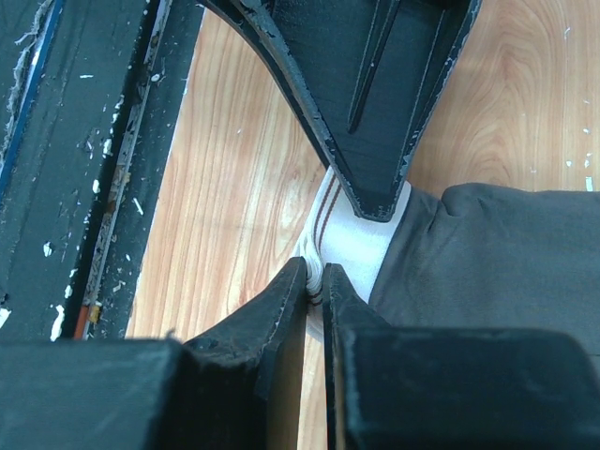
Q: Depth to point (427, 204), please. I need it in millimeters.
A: Looks like 173 millimeters.
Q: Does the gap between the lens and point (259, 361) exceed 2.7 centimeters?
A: yes
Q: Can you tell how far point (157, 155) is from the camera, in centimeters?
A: Close to 25.2 centimeters.
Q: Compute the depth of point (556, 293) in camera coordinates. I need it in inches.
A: Its depth is about 6.4 inches.
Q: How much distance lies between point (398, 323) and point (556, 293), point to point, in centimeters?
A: approx 6.8 centimeters
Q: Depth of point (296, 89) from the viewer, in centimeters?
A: Somewhere near 12.4 centimeters.
